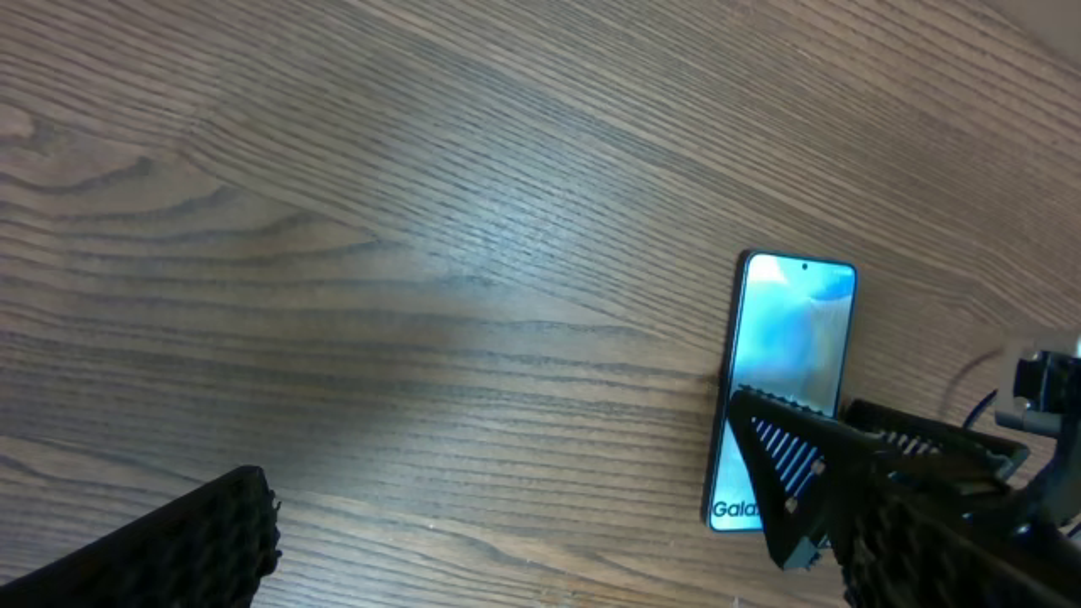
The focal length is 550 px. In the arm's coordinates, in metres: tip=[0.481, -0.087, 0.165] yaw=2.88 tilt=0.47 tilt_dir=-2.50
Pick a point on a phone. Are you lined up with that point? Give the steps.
Phone: pixel (794, 298)
Where the gripper would land: (429, 344)
Gap right in the image ≈ 0.198 m
Gap up in the image ≈ 0.020 m
Image right, in the arm's axes = (cos(yaw), sin(yaw)) = (cos(2.88), sin(2.88)) = (-0.966, 0.259)
Image up, in the arm's axes = (-sin(yaw), cos(yaw)) = (-0.259, -0.966)
Move = gap right × image right + gap up × image up = 0.198 × (-0.966, 0.259) + 0.020 × (-0.259, -0.966) = (-0.196, 0.032) m
Target = tip + move = (0.481, -0.087) + (-0.196, 0.032) = (0.285, -0.055) m
Length of the move = √((-0.196)² + 0.032²) = 0.199 m
Lined up (within 0.02 m)? 0.199 ≥ 0.02, so no
